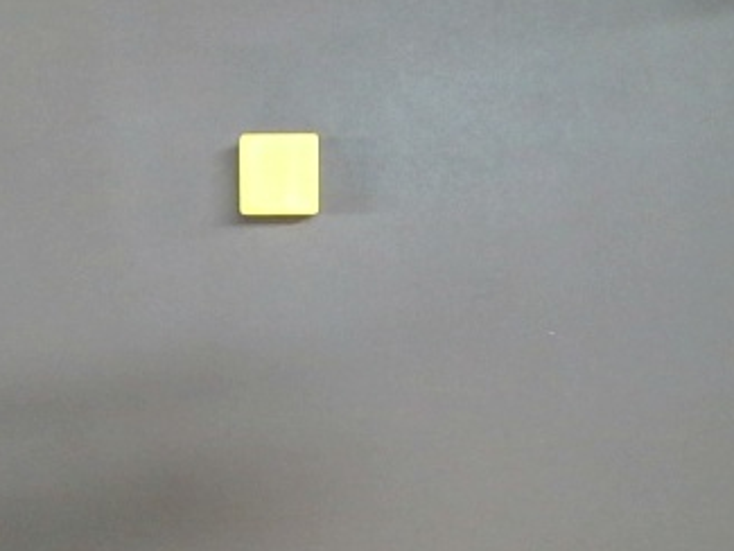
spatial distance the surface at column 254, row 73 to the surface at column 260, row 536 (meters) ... 0.318
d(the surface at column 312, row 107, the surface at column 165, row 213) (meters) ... 0.121
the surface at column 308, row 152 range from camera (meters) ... 0.561
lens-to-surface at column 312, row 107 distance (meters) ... 0.589
